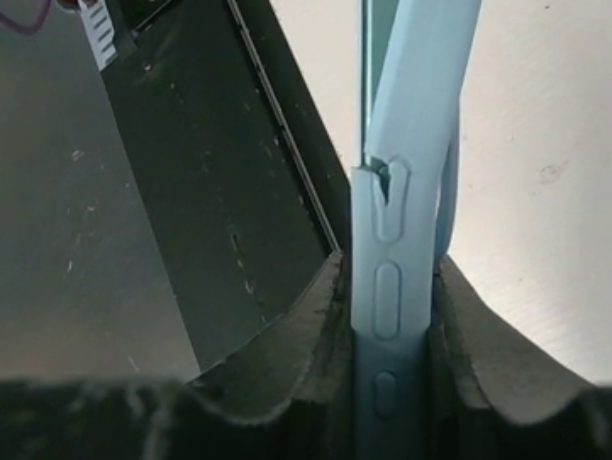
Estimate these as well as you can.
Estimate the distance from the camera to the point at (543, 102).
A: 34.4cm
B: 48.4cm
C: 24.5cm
A
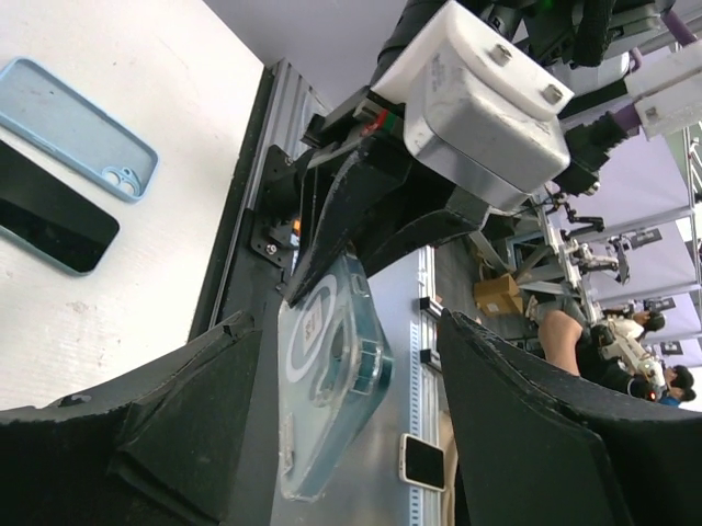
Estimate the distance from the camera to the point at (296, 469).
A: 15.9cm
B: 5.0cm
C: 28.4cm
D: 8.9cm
A
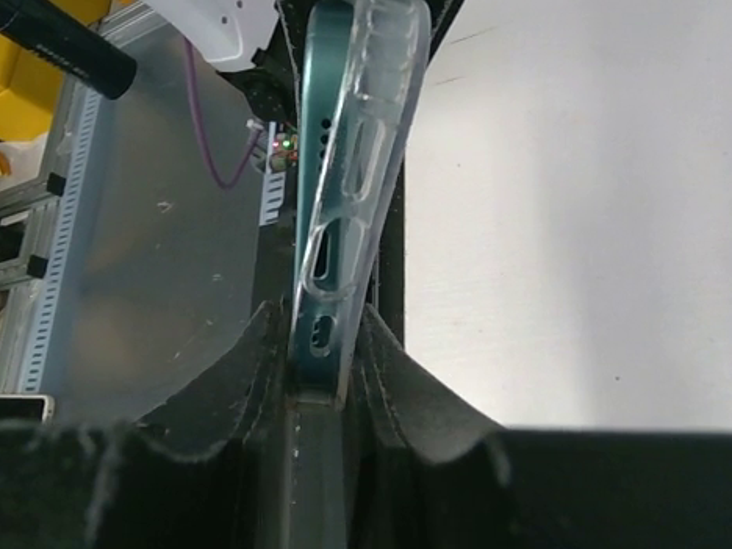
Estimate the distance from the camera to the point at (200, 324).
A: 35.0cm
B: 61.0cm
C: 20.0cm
B
